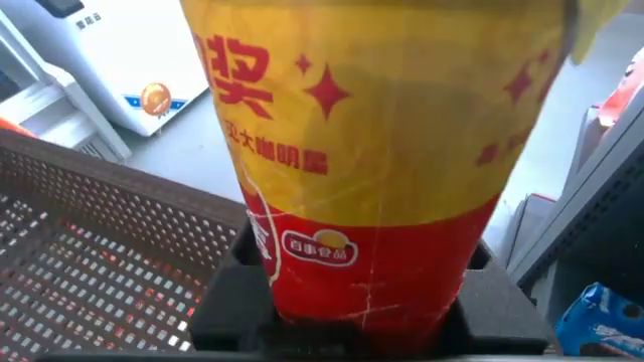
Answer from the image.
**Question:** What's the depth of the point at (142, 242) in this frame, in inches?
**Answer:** 11.5 inches

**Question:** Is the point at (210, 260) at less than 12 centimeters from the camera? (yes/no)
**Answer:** No

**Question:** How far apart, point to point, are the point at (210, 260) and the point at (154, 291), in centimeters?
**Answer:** 5.8 centimeters

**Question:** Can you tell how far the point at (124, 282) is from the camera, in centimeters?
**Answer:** 28.3 centimeters

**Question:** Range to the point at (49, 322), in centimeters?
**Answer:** 26.8 centimeters

